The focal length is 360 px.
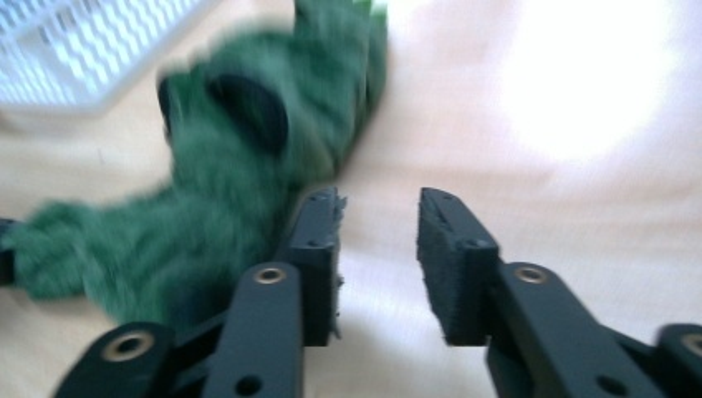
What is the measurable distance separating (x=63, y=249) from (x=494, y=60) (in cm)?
28.1

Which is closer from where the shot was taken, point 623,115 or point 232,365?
point 232,365

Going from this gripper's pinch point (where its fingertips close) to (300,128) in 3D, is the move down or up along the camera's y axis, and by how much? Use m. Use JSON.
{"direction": "up", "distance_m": 0.041}

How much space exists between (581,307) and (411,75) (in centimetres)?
22.2

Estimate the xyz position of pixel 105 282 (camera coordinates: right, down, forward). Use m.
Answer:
(-0.113, 0.039, 0.164)

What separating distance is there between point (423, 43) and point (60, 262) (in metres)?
0.274

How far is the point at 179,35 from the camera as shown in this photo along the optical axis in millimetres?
395

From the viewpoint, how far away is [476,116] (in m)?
0.214

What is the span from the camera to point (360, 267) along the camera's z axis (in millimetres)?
172

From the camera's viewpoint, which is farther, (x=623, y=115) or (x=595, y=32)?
(x=595, y=32)

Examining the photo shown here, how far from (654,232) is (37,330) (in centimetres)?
30.7

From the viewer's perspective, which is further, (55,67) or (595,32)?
(55,67)

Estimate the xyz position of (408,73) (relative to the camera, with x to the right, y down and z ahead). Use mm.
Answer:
(42, -90, 259)

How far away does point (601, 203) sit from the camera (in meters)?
0.161

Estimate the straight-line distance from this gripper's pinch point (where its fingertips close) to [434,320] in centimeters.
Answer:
6.2

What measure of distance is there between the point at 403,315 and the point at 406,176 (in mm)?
78

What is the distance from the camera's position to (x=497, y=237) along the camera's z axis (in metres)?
0.163

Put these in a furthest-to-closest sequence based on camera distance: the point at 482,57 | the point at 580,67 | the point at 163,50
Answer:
the point at 163,50
the point at 482,57
the point at 580,67

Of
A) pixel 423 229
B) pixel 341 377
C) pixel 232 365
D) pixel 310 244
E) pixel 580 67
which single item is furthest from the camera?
pixel 580 67

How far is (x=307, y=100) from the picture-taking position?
19.4 cm

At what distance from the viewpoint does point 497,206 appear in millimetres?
173

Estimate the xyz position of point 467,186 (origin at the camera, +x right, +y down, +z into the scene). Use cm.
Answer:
(6.0, -0.6, 18.5)

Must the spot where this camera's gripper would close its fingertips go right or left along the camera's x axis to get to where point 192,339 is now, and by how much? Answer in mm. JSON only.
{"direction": "left", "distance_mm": 37}

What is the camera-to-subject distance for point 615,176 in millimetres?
168

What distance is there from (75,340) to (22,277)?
4.3 cm

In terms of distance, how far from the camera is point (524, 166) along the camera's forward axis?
7.24 inches

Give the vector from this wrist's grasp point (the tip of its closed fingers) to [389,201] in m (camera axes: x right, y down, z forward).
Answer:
(0.012, -0.005, 0.079)
